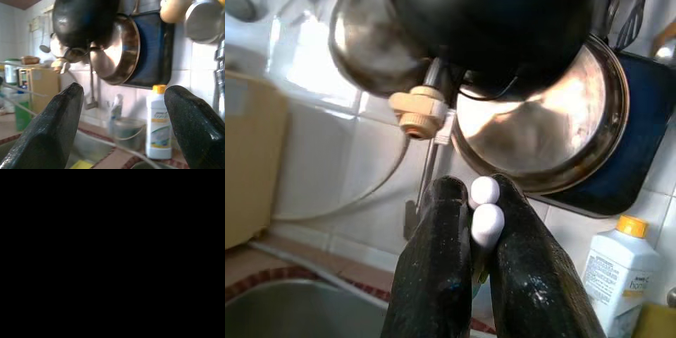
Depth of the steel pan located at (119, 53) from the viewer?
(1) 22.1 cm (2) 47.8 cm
2
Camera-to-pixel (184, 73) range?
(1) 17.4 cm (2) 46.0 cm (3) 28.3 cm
2
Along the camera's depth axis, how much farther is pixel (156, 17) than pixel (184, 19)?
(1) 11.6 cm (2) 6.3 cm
2
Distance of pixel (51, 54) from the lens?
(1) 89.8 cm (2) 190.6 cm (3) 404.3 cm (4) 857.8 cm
1
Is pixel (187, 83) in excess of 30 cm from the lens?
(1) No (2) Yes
2
